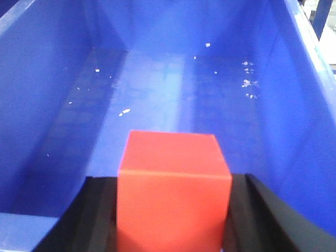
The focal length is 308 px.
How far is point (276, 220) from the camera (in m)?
0.08
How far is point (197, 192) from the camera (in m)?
0.09
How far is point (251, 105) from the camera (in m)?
0.50
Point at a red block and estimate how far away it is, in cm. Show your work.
Position in the image: (174, 198)
Opposite edges: (117, 196), (229, 201)
Span in pixels = sqrt((229 - 117)^2 + (201 - 196)^2) = 112 px
True span ≈ 3.4 cm
Distance from the camera = focal length * true span / span in pixels = 308 * 3.4 / 112 = 9.3 cm
